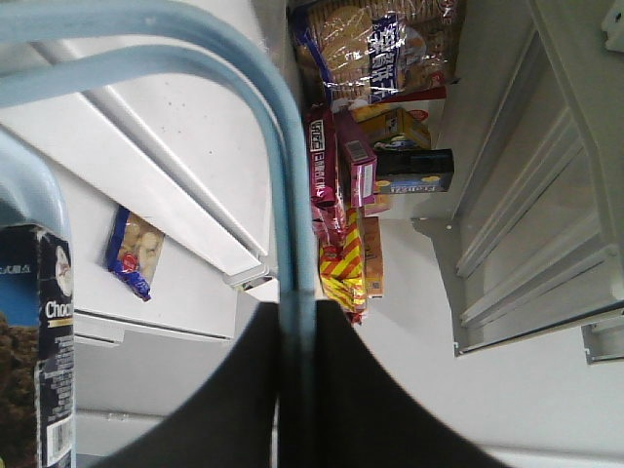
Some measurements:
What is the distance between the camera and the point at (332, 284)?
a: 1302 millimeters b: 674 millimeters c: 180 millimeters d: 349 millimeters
b
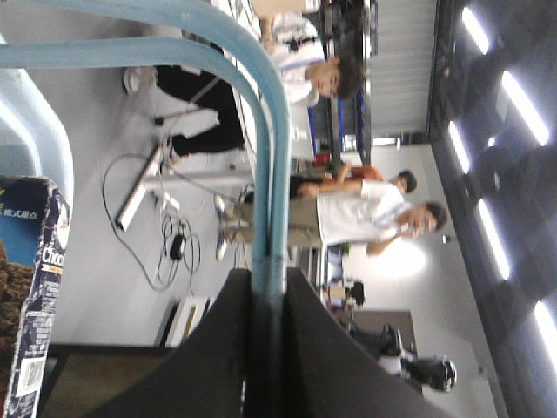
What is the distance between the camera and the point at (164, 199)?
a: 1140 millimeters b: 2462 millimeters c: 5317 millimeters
b
